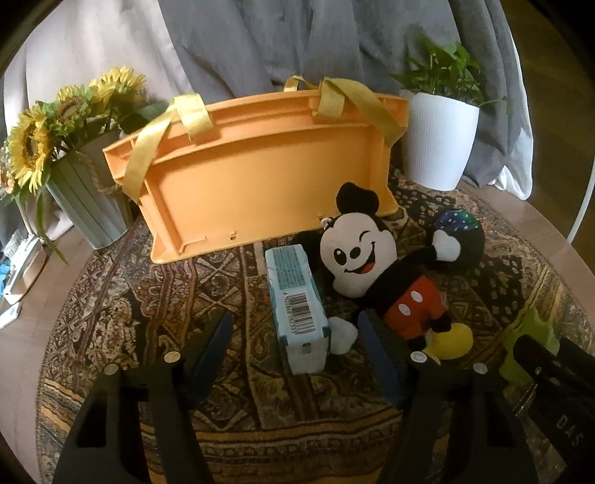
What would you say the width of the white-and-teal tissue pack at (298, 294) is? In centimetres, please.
2.6 cm.
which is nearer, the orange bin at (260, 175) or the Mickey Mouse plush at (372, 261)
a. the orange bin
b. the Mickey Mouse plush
b.
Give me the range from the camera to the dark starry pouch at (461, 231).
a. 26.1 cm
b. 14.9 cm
b.
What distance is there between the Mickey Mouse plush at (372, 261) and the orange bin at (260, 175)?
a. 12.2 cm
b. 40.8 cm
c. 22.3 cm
a.
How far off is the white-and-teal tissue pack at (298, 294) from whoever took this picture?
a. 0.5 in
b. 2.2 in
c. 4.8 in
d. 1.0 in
c.
